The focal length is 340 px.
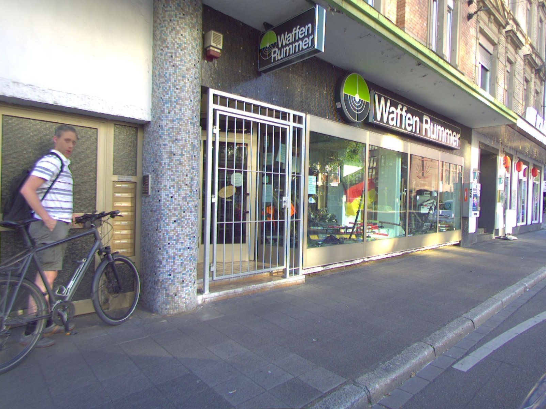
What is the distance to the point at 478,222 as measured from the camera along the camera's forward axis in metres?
11.3

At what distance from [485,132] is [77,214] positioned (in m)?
12.5

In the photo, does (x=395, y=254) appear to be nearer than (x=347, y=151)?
Yes

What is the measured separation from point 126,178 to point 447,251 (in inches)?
326

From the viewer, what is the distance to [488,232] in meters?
12.3

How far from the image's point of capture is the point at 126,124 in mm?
4207

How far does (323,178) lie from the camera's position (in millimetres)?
8016

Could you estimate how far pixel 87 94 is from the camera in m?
3.71

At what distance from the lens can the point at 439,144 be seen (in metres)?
8.95

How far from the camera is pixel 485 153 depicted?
1296 cm

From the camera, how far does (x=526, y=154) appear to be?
50.7ft

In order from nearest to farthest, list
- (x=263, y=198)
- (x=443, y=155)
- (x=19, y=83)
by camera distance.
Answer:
(x=19, y=83) < (x=263, y=198) < (x=443, y=155)

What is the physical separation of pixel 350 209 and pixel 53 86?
601 centimetres

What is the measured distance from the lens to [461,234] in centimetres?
1013

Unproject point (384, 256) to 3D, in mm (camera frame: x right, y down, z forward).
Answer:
(2564, 1151, 7664)

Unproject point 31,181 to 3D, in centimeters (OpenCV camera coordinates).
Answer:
(-212, -19, 307)

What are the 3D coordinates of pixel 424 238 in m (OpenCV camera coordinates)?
(3.81, 0.82, 8.34)

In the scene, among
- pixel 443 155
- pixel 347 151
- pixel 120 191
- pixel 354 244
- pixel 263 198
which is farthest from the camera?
pixel 347 151

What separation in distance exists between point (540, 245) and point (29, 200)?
1320 cm

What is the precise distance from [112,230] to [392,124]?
5.55 meters

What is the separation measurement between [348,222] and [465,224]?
5.06 metres

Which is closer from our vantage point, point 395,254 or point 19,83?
point 19,83

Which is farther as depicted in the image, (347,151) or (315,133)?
(347,151)
